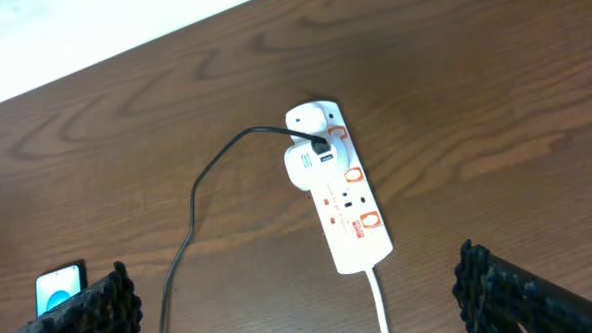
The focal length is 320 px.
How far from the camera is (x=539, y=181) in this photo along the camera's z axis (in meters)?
0.361

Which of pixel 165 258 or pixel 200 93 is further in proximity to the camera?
pixel 200 93

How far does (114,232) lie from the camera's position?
1.432 feet

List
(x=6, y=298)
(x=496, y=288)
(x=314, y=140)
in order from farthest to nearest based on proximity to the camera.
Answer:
(x=6, y=298) → (x=314, y=140) → (x=496, y=288)

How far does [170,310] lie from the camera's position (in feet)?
1.299

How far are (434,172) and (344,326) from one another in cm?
20.3

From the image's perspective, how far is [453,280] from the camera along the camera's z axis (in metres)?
0.350

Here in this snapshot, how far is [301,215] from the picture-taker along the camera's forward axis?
0.398 meters

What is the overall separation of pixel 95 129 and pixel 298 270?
1.234 feet

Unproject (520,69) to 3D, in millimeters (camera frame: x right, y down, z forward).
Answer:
(269, -117, 395)

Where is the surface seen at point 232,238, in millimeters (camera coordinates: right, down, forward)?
(-80, 91, 406)

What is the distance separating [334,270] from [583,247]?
0.256 m

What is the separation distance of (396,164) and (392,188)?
0.031 m

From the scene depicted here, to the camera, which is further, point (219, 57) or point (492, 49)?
point (219, 57)

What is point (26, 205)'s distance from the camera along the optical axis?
47.3 centimetres

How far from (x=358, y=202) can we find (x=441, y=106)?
0.162 m

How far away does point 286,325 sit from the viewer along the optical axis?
36.9 centimetres

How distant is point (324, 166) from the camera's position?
34.8cm

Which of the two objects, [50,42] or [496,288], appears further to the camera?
[50,42]

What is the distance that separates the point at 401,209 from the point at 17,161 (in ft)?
1.913

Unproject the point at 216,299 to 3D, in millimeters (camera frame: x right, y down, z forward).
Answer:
(-97, 163, 390)

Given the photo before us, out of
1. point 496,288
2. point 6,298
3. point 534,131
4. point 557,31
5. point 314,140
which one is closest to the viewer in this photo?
point 496,288

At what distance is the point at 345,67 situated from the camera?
437 mm
